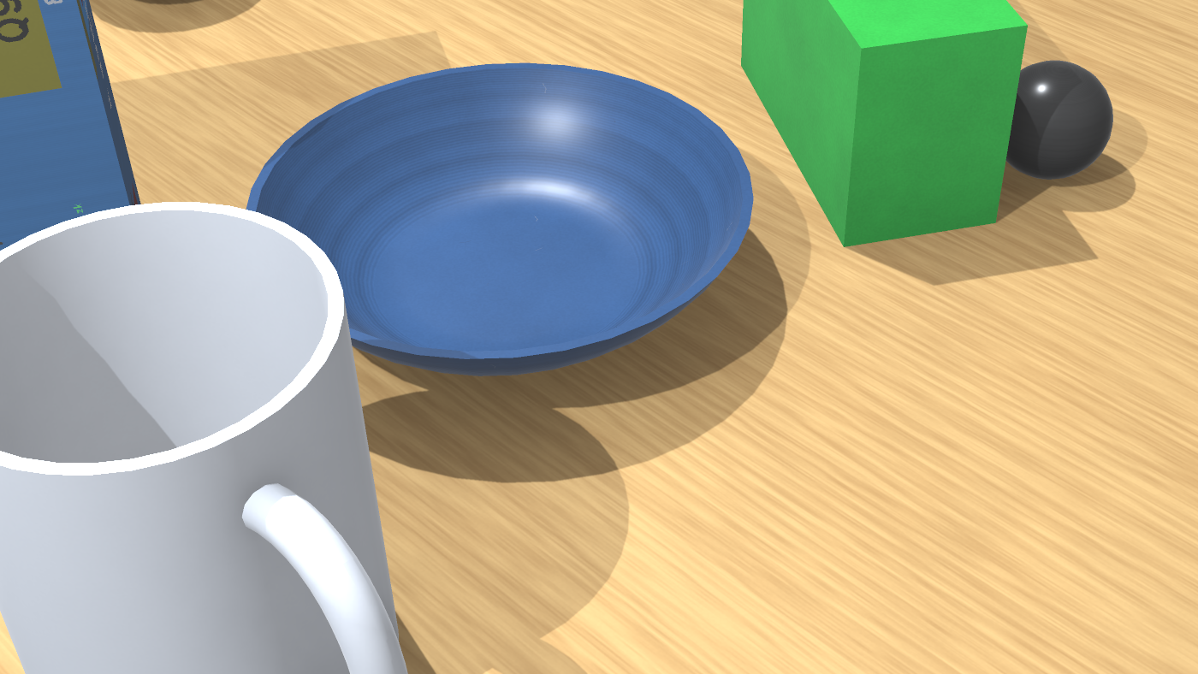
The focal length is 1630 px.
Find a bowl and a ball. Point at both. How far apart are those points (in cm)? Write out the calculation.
Bowl: pixel (512, 213), depth ≈ 50.5 cm
Ball: pixel (1058, 121), depth ≈ 49.3 cm
Offset in the image plane ≈ 16.9 cm
Depth offset = 50.5 − 49.3 = 1.2 cm
Straight-line distance = √(offset in the image plane² + depth offset²) = √(16.9² + 1.2²) = 16.9 cm
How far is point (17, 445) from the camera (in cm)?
34.9
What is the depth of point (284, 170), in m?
0.48
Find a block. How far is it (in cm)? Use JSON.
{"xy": [891, 106], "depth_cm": 46.5}
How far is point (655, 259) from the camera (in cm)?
48.0
